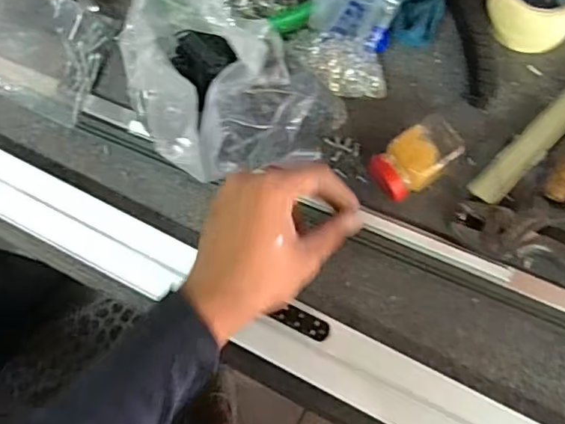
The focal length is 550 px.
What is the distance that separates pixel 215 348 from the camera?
0.383 meters

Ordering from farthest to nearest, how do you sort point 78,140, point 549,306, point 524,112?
point 78,140 > point 524,112 > point 549,306

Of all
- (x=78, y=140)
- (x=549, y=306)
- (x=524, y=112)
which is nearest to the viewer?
(x=549, y=306)

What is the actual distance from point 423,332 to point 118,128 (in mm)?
384

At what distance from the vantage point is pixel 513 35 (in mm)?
554

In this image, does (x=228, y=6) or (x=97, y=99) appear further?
(x=97, y=99)

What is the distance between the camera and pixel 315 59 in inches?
22.84

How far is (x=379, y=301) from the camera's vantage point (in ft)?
1.735

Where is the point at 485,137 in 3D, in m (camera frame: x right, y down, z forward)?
(0.218, -0.079, 0.568)

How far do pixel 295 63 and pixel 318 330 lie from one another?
0.255 metres

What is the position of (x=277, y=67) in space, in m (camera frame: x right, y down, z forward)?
(-0.004, -0.134, 0.503)

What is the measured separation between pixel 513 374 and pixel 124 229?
418mm

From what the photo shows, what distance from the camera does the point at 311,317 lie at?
514 millimetres

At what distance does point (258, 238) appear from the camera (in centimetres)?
38.5

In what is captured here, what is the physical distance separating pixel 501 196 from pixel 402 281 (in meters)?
0.126

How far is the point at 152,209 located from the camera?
1.941 feet

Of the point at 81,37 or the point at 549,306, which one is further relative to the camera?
the point at 81,37

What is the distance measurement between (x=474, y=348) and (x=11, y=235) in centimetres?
47.5

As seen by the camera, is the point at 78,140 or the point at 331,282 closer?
the point at 331,282

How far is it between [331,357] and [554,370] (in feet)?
0.668

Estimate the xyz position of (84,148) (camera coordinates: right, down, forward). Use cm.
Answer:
(-21.1, -7.1, 61.8)

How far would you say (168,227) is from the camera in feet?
1.939

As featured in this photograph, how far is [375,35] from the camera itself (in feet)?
1.826
